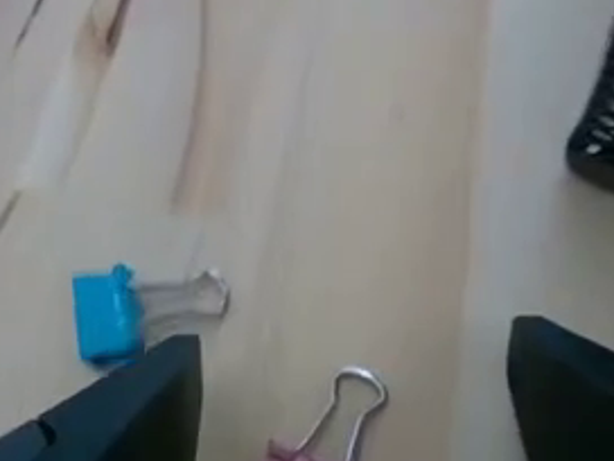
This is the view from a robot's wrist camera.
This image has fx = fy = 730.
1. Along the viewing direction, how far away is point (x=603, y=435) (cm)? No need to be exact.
8
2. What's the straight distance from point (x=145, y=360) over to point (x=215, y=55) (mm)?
69
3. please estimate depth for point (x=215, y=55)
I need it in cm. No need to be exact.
14
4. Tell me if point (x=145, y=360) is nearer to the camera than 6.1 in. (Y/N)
Y.
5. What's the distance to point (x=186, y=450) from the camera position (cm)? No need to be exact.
9
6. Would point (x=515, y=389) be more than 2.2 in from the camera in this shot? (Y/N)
Y.
